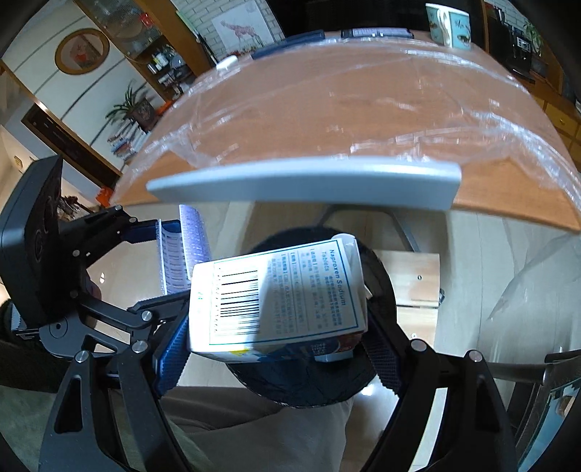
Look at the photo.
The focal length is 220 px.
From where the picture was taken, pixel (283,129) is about 20 centimetres away.
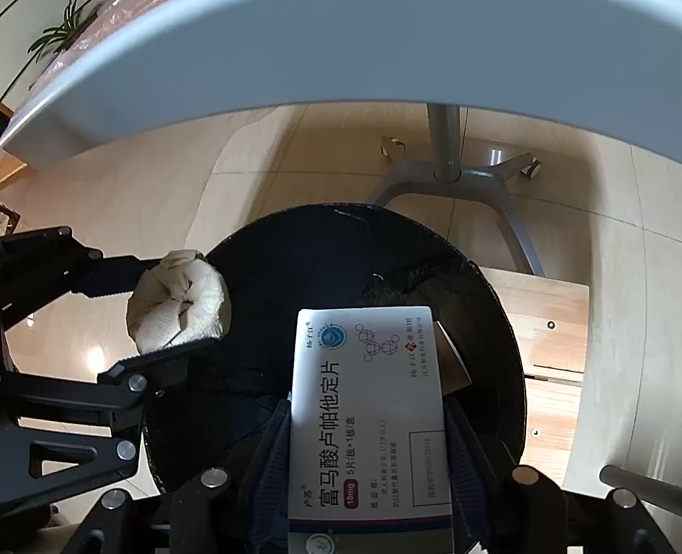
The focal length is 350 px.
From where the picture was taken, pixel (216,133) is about 65 centimetres away.
